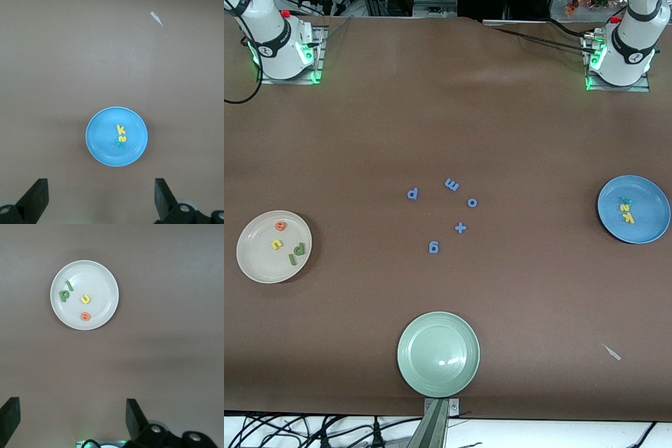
The lateral correction needed for the beige plate at <99, 275> is to the right.
In the eye-in-hand camera, the up/down gap between the gripper's aim and the beige plate at <99, 275> is 0.193 metres up.
Depth-wise, along the approach, the beige plate at <99, 275> lies in front of the fingers by 0.386 metres.
